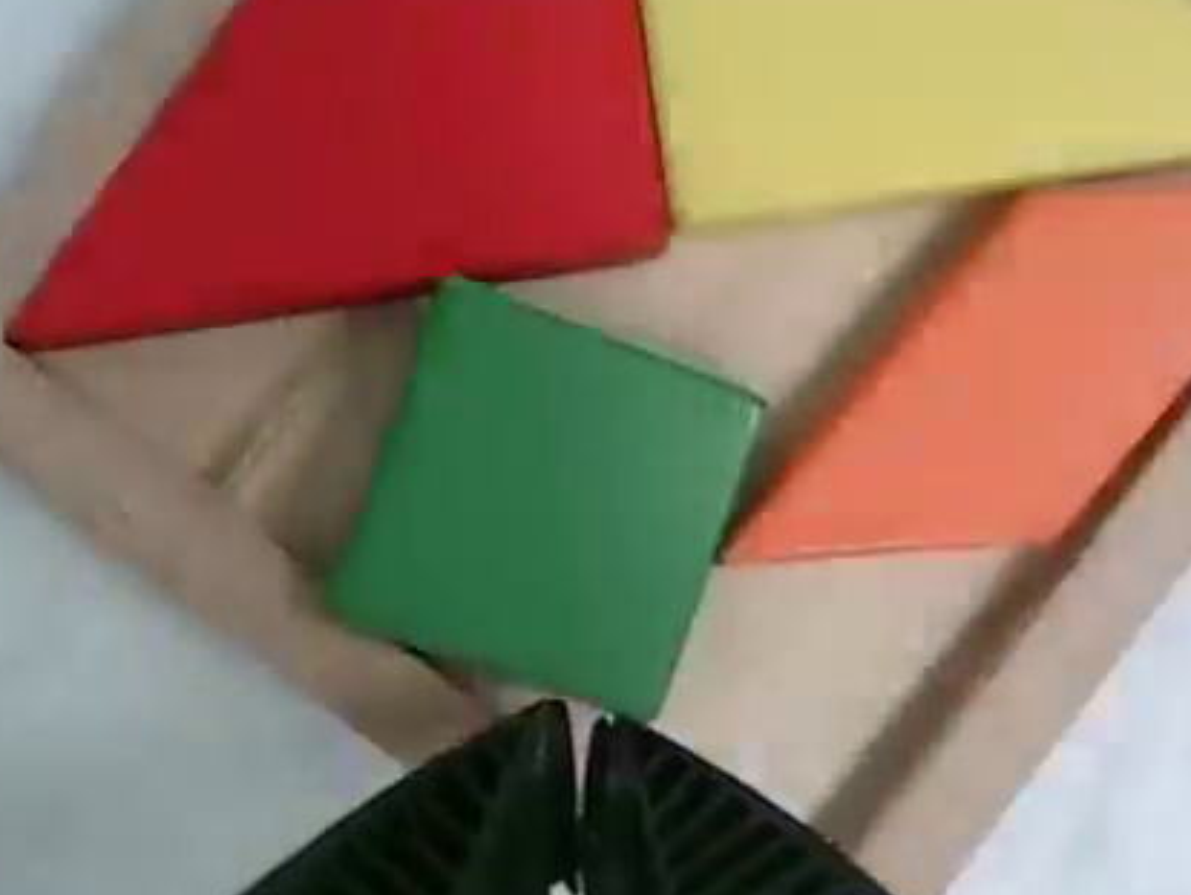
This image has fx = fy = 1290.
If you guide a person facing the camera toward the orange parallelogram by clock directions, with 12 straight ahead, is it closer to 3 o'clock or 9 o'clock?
9 o'clock

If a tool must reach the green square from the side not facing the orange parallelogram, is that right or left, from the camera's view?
left

